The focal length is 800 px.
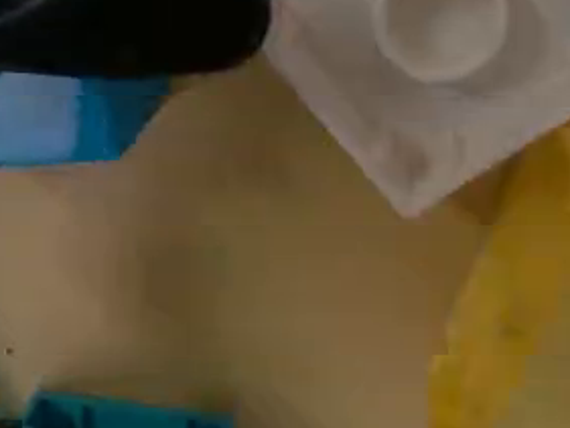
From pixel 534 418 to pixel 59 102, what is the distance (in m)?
0.06

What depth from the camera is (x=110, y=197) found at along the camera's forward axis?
109 millimetres

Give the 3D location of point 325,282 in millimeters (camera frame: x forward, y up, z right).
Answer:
(110, -9, 6)

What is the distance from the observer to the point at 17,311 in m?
0.12

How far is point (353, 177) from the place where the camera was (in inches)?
3.98

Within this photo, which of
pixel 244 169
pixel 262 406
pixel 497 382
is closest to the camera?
pixel 497 382

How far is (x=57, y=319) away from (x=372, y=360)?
0.05 m

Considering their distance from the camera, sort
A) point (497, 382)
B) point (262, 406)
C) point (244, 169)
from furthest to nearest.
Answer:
point (262, 406)
point (244, 169)
point (497, 382)

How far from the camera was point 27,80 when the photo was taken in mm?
80

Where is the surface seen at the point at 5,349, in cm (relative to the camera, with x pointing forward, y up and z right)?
(12.5, -2.1, -4.2)

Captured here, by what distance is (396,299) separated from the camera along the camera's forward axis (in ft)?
0.36

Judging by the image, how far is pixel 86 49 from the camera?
70 millimetres

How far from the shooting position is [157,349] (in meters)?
0.12

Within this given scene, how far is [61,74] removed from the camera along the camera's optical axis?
0.07 meters

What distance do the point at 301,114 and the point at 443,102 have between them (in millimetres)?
22

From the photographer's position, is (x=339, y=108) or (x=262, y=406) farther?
(x=262, y=406)

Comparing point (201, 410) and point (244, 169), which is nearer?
point (244, 169)

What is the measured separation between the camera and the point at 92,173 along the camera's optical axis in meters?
0.11

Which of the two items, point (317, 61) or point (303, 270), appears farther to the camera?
point (303, 270)

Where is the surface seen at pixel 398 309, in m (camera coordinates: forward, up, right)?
(0.110, -0.013, 0.016)

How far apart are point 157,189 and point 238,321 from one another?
0.02 m

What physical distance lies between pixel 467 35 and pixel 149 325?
65mm

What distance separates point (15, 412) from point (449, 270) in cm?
7.4
